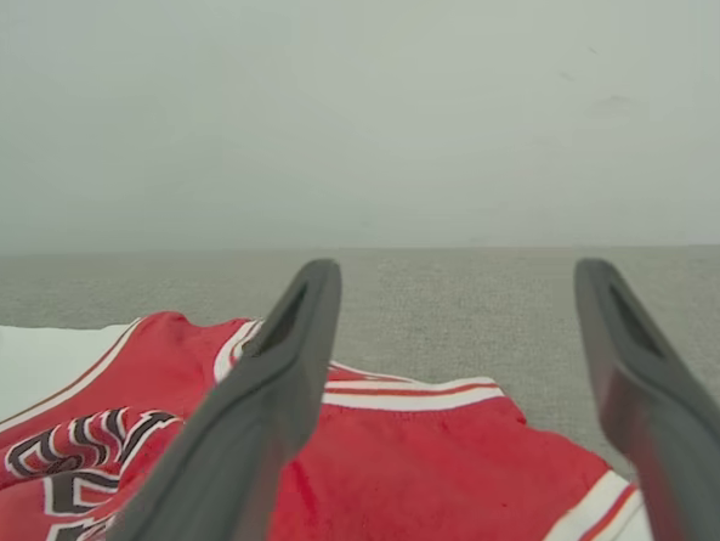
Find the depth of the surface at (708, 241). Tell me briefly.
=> The surface at (708, 241) is at a depth of 0.604 m.
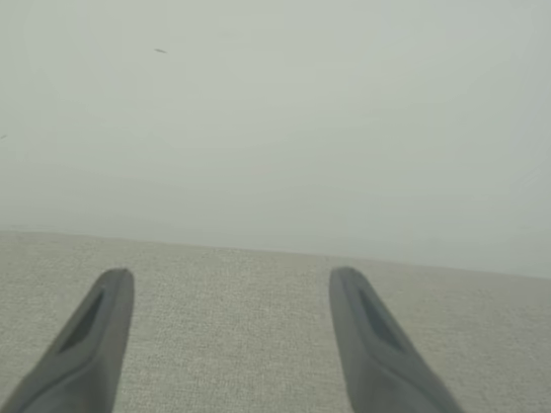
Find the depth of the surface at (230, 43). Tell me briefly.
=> The surface at (230, 43) is at a depth of 0.593 m.
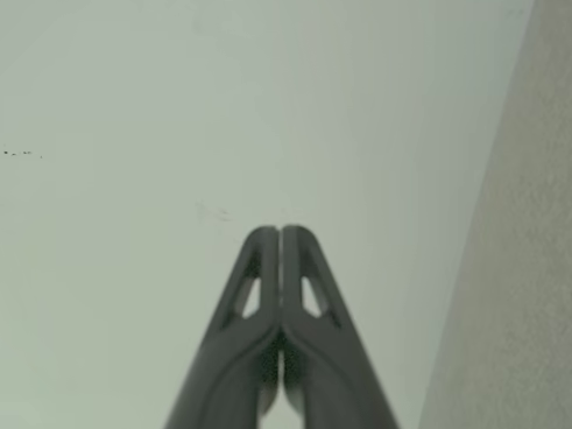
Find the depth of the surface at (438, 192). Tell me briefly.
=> The surface at (438, 192) is at a depth of 0.714 m.
